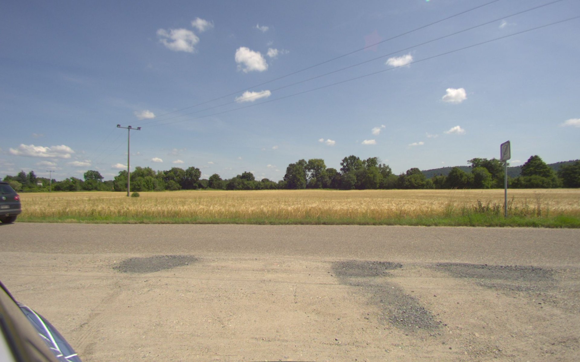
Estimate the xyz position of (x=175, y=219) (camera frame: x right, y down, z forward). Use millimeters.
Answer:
(-4347, 1504, 11890)

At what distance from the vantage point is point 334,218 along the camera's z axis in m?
11.3

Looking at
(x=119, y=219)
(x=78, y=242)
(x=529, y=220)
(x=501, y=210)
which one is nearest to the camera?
(x=78, y=242)

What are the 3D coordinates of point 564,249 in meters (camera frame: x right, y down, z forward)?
(5.83, 1.43, 6.30)

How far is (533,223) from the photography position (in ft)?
31.6

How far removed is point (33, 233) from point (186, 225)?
4.40 m

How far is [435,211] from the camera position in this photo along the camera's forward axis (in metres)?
11.9

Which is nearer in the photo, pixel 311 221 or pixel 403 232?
pixel 403 232

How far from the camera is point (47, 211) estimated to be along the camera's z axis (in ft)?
46.8

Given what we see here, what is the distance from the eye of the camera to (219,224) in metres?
11.2

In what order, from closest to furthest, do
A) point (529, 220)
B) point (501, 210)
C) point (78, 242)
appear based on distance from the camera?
point (78, 242), point (529, 220), point (501, 210)

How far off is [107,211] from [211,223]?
5827 mm

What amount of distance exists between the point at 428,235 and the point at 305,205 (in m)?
5.66

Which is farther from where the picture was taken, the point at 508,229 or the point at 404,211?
the point at 404,211

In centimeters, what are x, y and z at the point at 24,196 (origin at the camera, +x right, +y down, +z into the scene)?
(-942, 57, 1087)

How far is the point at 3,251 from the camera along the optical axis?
22.6ft

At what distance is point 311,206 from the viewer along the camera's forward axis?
41.9 ft

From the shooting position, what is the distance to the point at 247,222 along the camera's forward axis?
11.1 meters

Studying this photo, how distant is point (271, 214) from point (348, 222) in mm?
3520

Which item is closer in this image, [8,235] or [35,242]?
[35,242]

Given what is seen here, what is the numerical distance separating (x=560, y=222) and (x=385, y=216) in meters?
5.38

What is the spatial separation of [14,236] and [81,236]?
2103mm

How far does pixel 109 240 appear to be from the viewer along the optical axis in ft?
25.9
